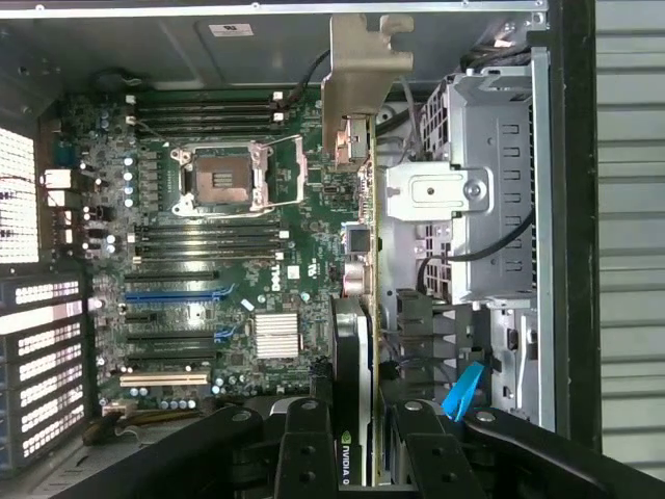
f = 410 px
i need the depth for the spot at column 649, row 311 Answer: 435 mm
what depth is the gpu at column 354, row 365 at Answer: 131 mm
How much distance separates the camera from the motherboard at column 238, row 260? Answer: 415 mm
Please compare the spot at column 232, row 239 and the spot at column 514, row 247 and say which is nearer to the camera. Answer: The spot at column 514, row 247
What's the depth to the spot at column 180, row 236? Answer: 413 mm
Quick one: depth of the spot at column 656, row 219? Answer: 439 mm
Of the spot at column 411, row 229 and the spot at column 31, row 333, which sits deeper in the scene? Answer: The spot at column 411, row 229
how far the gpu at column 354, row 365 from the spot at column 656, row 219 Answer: 468 mm
